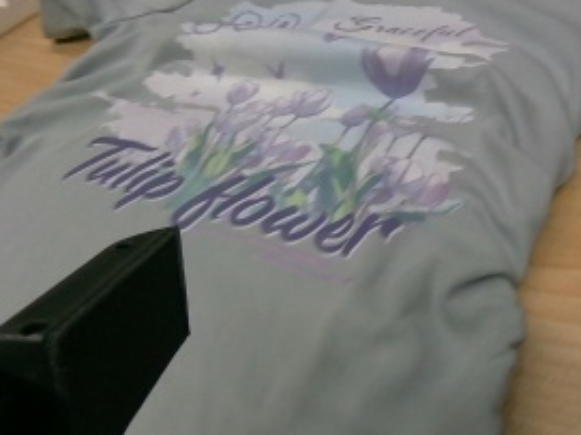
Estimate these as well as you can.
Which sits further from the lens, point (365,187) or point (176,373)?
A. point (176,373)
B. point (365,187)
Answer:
B
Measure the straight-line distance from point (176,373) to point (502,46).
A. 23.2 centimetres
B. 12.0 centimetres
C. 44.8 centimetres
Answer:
A
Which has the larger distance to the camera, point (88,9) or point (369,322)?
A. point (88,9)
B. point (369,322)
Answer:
A
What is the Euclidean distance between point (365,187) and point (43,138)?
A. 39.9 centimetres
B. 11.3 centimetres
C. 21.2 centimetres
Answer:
C
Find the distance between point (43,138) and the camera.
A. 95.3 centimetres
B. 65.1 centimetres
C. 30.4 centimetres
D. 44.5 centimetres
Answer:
C
